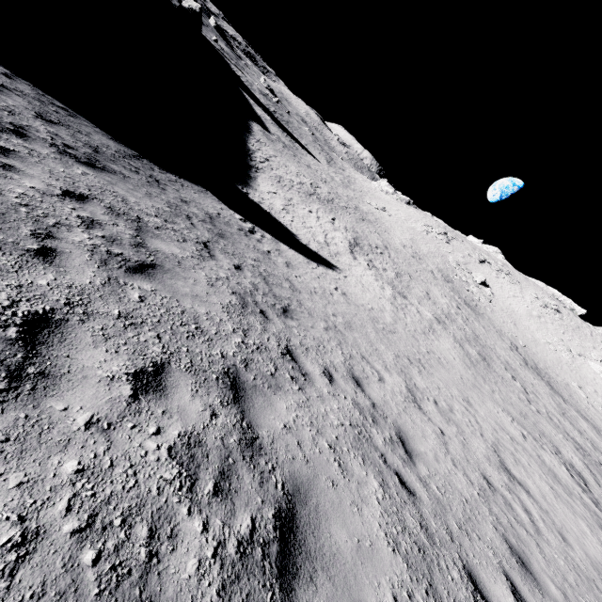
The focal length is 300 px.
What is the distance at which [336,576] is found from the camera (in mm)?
2615

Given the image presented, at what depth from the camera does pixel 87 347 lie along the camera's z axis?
2.84 meters

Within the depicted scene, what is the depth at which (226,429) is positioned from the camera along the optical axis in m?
3.20

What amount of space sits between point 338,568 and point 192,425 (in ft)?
6.03

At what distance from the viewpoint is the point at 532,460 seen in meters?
11.0

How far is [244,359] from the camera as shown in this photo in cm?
465

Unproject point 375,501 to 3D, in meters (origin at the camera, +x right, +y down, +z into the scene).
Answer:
(0.96, 2.58, 3.86)

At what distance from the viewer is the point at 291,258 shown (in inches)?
609

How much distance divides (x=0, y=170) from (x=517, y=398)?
2354 cm

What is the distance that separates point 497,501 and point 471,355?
1580 cm

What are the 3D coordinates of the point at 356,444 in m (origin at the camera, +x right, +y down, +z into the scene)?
(0.89, 2.28, 4.79)

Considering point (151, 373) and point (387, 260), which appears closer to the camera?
point (151, 373)

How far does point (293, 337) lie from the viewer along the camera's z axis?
711 cm

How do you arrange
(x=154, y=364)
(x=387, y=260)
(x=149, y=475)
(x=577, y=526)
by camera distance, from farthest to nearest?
(x=387, y=260)
(x=577, y=526)
(x=154, y=364)
(x=149, y=475)

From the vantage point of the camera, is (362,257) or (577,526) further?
(362,257)

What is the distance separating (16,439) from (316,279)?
13328mm

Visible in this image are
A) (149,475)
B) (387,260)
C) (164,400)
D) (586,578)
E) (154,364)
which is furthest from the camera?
(387,260)

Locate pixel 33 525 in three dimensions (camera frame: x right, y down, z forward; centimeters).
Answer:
(-146, 122, 164)

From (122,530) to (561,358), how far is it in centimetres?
5233

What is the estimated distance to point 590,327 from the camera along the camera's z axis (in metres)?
52.2

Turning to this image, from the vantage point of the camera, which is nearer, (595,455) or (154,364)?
(154,364)

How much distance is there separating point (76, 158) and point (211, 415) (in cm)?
707

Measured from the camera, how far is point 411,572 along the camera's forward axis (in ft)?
10.7
